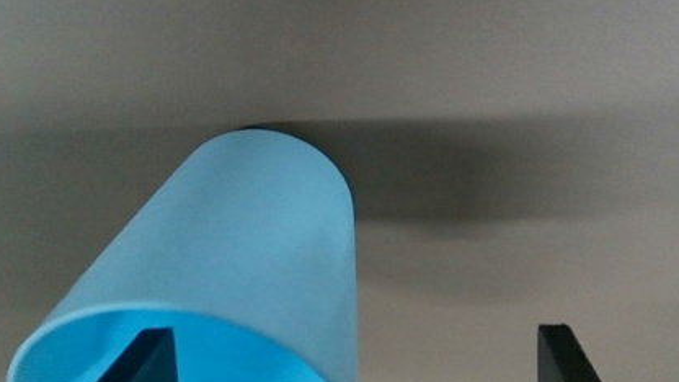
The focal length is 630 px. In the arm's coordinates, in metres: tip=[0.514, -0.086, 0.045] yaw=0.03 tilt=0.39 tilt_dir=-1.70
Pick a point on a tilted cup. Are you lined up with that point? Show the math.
Tilted cup: pixel (226, 283)
Spot straight below the gripper: (359, 335)
Offset right in the image ≈ -0.024 m
Offset up in the image ≈ 0.038 m
Image right, in the arm's axes = (cos(yaw), sin(yaw)) = (cos(0.03), sin(0.03)) = (1.000, 0.030)
Image up, in the arm's axes = (-sin(yaw), cos(yaw)) = (-0.030, 1.000)
Move = offset right * image right + offset up * image up = -0.024 * (1.000, 0.030) + 0.038 * (-0.030, 1.000) = (-0.025, 0.037) m
New position = tip + move = (0.514, -0.086) + (-0.025, 0.037) = (0.489, -0.049) m
Distance to move = sqrt((-0.025)^2 + 0.037^2) = 0.045 m
Lined up (within 0.02 m)? 0.045 >= 0.02, so no
